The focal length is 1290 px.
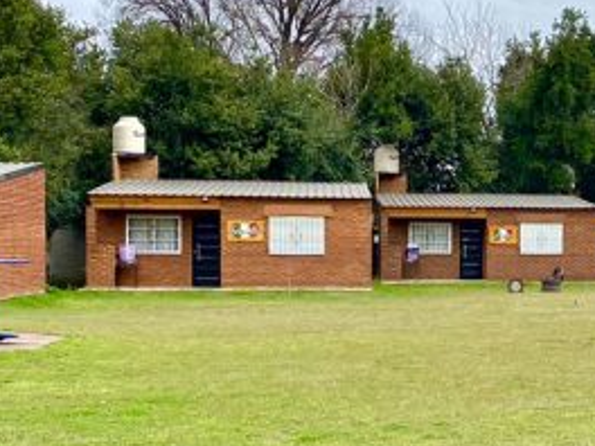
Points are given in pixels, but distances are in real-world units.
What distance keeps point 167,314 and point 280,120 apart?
758 inches

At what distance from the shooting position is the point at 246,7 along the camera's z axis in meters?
52.5

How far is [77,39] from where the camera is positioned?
44772 millimetres

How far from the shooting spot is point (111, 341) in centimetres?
1841

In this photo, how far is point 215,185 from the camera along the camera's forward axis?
122ft

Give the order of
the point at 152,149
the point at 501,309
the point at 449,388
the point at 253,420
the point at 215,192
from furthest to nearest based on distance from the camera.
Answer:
1. the point at 152,149
2. the point at 215,192
3. the point at 501,309
4. the point at 449,388
5. the point at 253,420

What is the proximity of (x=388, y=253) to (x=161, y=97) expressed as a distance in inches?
350

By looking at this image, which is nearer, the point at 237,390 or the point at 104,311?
the point at 237,390

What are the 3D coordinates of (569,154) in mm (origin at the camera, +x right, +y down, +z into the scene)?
(10858, -2840, 51530)

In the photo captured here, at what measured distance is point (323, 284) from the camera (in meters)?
36.7

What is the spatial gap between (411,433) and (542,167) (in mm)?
43337

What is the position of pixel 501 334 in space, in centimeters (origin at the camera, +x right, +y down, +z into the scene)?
(300, 165, 1905)

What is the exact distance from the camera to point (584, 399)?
1091 cm

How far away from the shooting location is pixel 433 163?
5050 cm

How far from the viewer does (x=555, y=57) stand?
165ft

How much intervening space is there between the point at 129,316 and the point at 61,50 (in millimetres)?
17840

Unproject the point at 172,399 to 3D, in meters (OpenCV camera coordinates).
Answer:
(-1.05, 1.53, 11.53)

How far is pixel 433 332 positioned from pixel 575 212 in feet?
79.2

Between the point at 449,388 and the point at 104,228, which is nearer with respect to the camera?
the point at 449,388

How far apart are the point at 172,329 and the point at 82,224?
22892 millimetres

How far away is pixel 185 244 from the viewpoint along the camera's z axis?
120ft

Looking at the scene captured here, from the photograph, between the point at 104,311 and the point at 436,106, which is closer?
the point at 104,311

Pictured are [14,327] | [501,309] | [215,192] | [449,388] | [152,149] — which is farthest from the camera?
[152,149]
